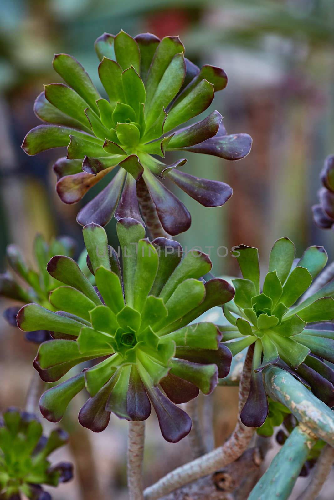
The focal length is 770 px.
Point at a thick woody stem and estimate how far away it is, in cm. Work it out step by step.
Position in the image: (150, 211)
Endpoints: (137, 181), (159, 237)
Size in the image = sqrt((159 - 137)**2 + (237 - 181)**2) = 60 px
True size ~ 4.5 cm
Depth = focal length * true size / size in the image = 770 * 4.5 / 60 = 57.8 cm
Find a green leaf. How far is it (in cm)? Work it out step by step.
Position in the image: (129, 252)
Endpoints: (128, 304), (130, 218)
Size in the image = sqrt((130 - 128)**2 + (304 - 218)**2) = 86 px
True size ~ 5.8 cm
Depth = focal length * true size / size in the image = 770 * 5.8 / 86 = 51.9 cm
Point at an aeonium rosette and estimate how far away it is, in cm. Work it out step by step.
Position in the image: (134, 129)
Endpoints: (36, 105), (244, 155)
Size in the image = sqrt((244 - 36)**2 + (155 - 105)**2) = 214 px
True size ~ 15.3 cm
Depth = focal length * true size / size in the image = 770 * 15.3 / 214 = 55.1 cm
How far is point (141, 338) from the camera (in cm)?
51.1
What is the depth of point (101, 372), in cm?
49.8
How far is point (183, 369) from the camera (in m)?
0.496
